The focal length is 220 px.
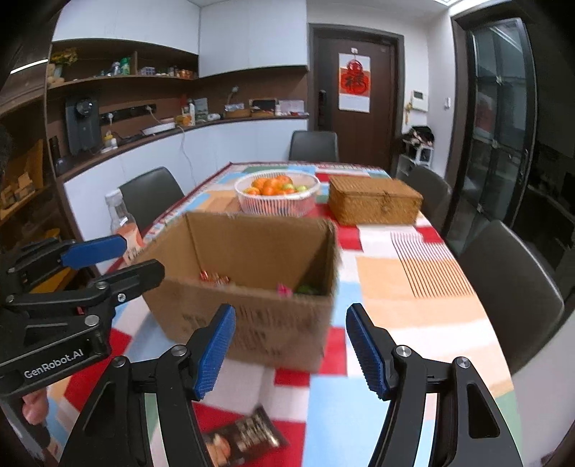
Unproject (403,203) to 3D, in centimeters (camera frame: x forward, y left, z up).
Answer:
(54.6, -30.7, 12.1)

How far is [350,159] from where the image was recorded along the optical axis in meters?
2.323

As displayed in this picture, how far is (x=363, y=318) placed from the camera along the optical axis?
3.99 inches

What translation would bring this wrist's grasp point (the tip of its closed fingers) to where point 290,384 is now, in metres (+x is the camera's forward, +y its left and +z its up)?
(0.120, 0.001, -0.140)

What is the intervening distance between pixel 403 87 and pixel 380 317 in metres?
2.359

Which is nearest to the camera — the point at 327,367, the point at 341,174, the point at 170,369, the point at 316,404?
the point at 170,369

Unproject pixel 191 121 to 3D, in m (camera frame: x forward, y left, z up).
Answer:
(1.522, 0.848, 1.066)

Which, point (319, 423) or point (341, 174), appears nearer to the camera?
point (319, 423)

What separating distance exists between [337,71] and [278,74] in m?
0.630

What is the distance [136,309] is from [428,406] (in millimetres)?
508

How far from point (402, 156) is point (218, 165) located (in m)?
1.887

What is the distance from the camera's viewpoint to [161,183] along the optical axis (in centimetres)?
89.1

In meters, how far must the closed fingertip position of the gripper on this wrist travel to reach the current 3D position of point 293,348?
0.114

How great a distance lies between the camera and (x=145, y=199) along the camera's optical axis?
31.80 inches

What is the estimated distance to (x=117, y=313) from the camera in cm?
32.4

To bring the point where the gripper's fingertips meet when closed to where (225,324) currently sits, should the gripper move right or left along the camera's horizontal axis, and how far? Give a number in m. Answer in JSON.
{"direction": "left", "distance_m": 0.034}

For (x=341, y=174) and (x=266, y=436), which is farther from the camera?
(x=341, y=174)

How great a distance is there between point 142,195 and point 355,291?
3.039 feet

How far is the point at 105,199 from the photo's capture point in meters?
0.319

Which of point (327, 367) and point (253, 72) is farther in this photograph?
point (253, 72)

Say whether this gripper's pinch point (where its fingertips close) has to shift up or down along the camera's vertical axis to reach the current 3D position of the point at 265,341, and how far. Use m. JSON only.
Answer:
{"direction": "down", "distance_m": 0.063}

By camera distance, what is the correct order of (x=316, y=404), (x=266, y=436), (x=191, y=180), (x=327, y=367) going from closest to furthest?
1. (x=266, y=436)
2. (x=316, y=404)
3. (x=327, y=367)
4. (x=191, y=180)

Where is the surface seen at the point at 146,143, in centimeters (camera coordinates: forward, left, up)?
(102.0, 87.5, 62.7)

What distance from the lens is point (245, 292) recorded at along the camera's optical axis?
18.1 centimetres

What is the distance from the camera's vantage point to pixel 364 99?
1892 millimetres

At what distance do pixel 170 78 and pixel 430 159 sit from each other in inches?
99.09

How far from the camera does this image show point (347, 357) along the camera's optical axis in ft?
0.912
